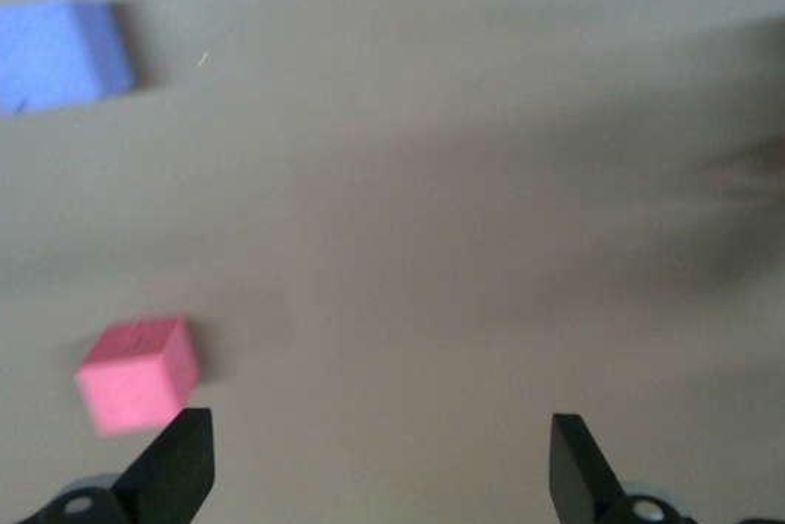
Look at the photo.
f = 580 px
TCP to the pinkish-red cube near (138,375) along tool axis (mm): 249
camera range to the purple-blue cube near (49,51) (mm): 334
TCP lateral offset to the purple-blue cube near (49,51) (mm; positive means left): +207
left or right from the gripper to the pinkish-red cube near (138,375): left
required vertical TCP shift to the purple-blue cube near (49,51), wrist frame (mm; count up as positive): +151
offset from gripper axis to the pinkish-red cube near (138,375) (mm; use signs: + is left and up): [+196, -68]
